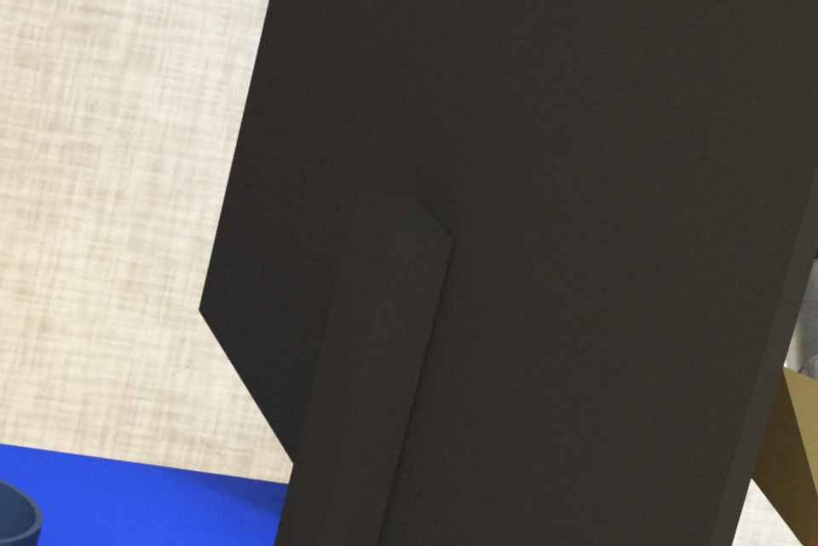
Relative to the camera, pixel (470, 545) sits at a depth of 112.8 cm.
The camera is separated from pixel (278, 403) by 138.0 cm.
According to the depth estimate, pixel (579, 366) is 105.3 cm from the camera.
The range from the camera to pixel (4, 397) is 191.6 cm.
